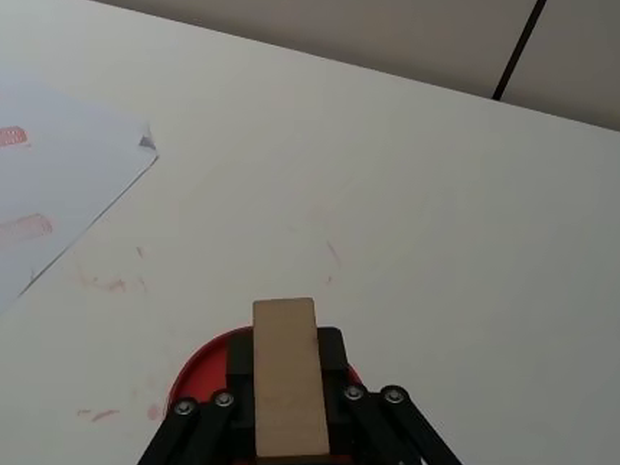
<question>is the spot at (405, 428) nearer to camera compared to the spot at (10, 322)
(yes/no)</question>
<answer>yes</answer>
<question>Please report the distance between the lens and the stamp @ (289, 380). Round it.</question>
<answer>15 cm</answer>
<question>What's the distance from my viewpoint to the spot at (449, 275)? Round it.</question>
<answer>23 cm</answer>
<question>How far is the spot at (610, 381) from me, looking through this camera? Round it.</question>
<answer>22 cm</answer>
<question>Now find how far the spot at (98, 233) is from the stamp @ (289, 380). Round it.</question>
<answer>11 cm</answer>
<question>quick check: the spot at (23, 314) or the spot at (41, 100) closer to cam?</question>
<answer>the spot at (23, 314)</answer>
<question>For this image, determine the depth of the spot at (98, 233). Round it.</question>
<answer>22 cm</answer>
